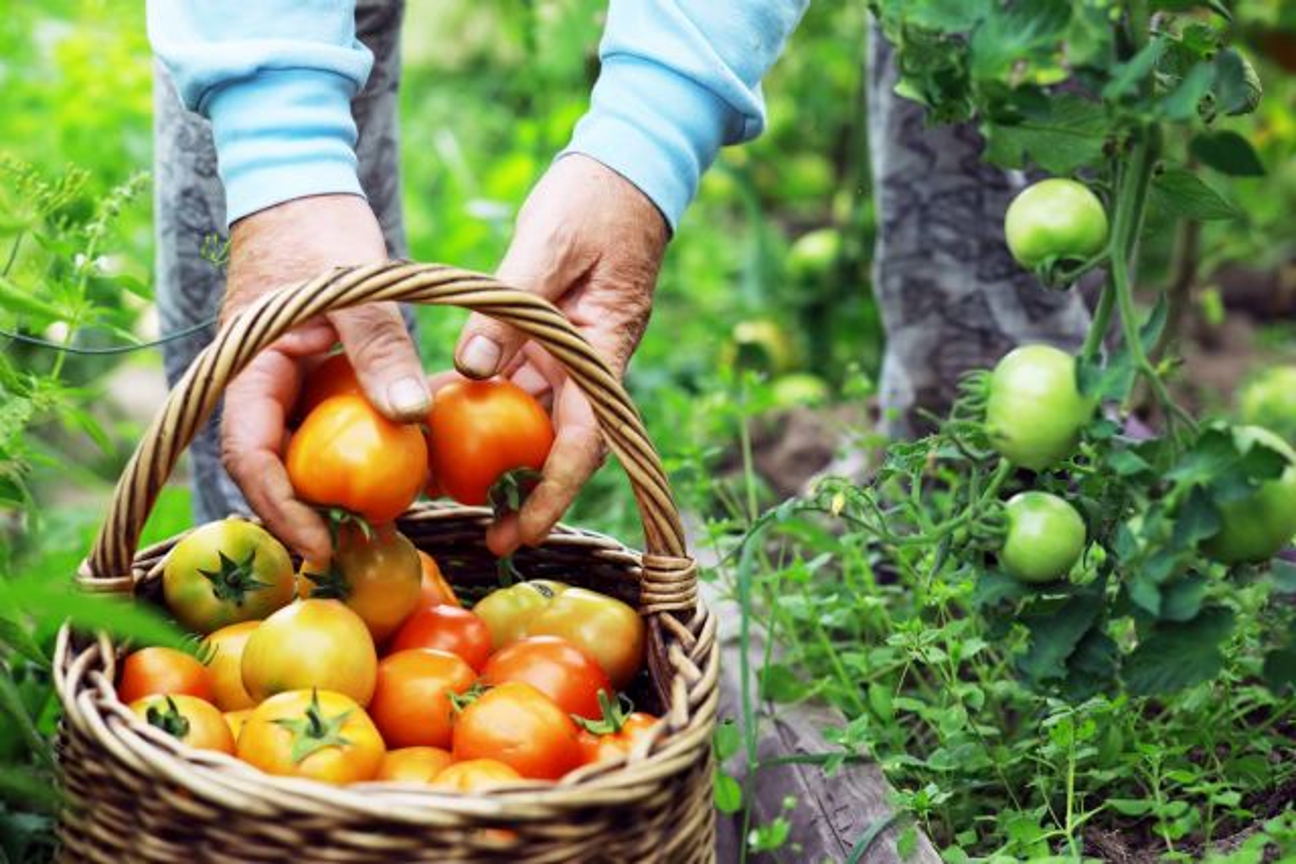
In this image, the depth of the tomato at (312, 737) is roughly 101.9 cm.
Going straight from the green tomato at (225, 575) to the tomato at (312, 737) covers 13.8 cm.
In this image, the depth of the red tomato at (357, 460) is roughly 106.5 cm.
Looking through the camera, the green tomato at (225, 575) is about 112.8 cm away.
